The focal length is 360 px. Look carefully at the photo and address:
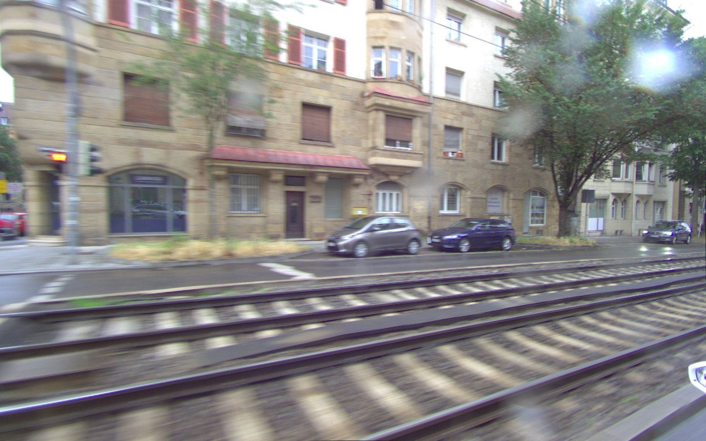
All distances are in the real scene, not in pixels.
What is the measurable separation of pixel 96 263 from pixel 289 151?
8.72 meters

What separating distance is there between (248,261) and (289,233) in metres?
6.21

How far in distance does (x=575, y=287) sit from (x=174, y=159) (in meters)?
13.9

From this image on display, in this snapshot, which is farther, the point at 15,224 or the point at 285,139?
the point at 15,224

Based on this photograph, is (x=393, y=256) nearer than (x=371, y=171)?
Yes

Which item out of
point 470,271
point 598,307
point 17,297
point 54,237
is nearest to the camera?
point 17,297

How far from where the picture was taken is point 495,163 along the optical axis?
919 inches

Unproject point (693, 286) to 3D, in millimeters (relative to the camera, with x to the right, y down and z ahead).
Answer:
(8304, 1499, 8898)

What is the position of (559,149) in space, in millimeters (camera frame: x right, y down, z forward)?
(10434, -3655, 18545)

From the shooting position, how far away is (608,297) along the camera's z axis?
22.9 feet

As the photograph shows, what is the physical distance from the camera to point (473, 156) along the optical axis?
2229 centimetres

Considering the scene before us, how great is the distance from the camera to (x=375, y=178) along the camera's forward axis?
18.8 m

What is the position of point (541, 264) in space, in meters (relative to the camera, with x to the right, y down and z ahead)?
(6.05, 1.29, 11.77)

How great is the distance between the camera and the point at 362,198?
18.4m

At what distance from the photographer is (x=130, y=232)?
13.8 metres

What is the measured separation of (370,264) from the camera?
10.6 m

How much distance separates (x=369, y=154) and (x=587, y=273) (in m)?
10.7

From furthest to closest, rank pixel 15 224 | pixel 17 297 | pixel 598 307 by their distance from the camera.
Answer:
pixel 15 224 → pixel 598 307 → pixel 17 297

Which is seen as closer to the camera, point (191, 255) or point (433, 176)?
point (191, 255)

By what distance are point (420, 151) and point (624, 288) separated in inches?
503

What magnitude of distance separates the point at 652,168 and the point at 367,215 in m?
32.6

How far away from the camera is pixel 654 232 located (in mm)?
26233

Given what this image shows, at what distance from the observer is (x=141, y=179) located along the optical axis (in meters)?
13.9
